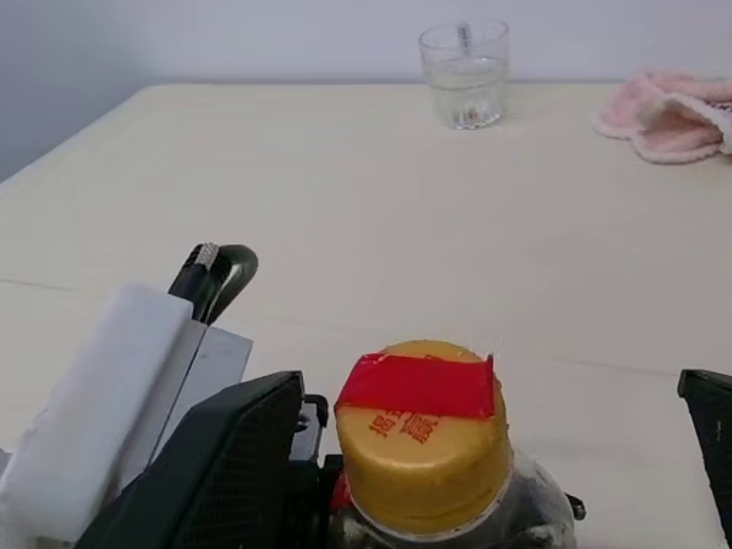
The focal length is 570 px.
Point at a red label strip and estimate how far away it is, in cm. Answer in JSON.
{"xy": [386, 382], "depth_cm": 10.5}
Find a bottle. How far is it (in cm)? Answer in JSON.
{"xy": [452, 542], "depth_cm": 10.7}
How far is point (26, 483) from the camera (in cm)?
8.4
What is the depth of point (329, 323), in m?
0.384
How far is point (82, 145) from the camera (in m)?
0.685
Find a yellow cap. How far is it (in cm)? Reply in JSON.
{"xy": [423, 472], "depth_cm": 9.2}
